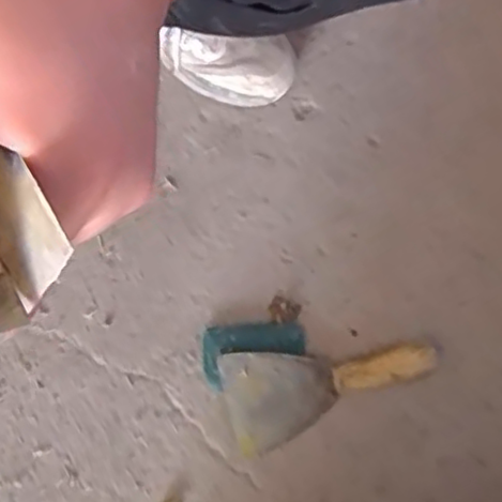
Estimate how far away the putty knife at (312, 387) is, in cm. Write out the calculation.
Opposite edges: (219, 374), (437, 362)
Real size parallel to the image plane ≈ 20.2 cm
Size in the image = √((437 − 219)² + (374 − 362)²) = 218 px
Focal length ≈ 710 px
Distance = focal length × real size / size in the image = 710 × 20.2 / 218 = 65.8 cm
